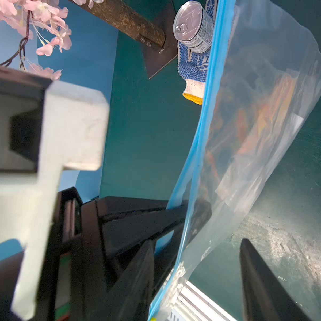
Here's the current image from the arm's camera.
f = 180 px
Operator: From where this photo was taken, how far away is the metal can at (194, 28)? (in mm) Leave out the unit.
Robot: 341
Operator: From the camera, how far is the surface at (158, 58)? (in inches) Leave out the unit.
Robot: 19.6
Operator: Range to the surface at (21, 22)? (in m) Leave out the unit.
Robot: 0.337
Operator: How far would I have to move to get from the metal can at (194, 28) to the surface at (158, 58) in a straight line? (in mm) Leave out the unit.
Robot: 174
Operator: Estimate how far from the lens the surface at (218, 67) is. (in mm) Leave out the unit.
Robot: 82
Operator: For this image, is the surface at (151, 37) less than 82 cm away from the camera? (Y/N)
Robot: Y
